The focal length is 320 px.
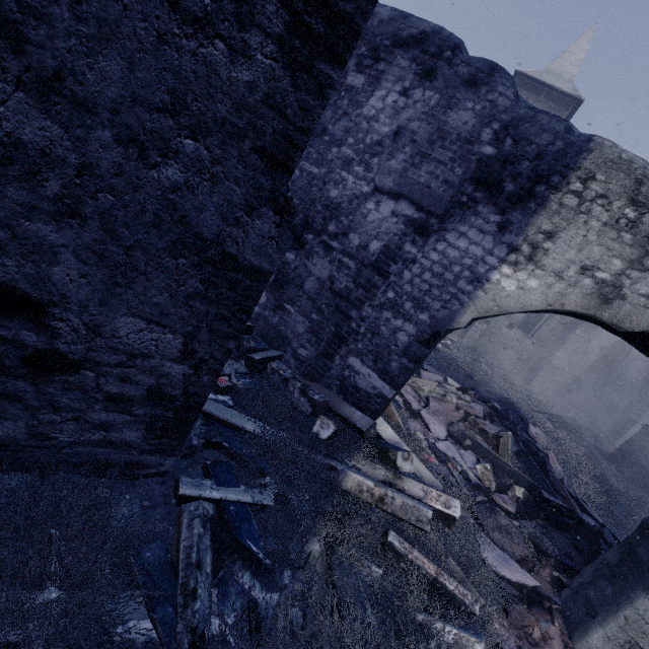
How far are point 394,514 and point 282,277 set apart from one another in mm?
3146

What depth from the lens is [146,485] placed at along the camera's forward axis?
8.00 ft

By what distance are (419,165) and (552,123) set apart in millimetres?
1271

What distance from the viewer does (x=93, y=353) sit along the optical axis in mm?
1808

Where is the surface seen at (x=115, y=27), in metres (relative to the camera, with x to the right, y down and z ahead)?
(-0.78, -1.10, 1.21)

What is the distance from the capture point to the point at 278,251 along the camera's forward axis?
191 cm

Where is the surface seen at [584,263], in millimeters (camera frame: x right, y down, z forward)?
(2488, -587, 3104)

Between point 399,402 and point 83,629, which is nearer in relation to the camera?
point 83,629

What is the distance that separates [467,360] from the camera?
11844mm

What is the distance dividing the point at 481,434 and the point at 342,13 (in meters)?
6.93

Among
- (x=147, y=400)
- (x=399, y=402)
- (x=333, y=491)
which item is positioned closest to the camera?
(x=147, y=400)

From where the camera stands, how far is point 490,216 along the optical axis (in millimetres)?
3424

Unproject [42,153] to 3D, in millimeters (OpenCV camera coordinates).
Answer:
(-1132, -685, 1301)

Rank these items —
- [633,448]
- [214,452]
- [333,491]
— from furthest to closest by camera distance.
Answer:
[633,448], [333,491], [214,452]

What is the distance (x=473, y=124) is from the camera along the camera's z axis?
345cm

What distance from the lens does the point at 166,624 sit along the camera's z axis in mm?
1709

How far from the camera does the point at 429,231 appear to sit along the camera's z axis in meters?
3.68

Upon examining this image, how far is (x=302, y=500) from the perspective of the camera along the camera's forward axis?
2.67m

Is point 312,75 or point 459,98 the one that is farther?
point 459,98

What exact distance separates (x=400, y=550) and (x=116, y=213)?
125 inches

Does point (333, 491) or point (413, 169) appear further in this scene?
point (413, 169)

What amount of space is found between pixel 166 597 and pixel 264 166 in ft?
7.86

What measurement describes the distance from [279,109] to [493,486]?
6.09 meters
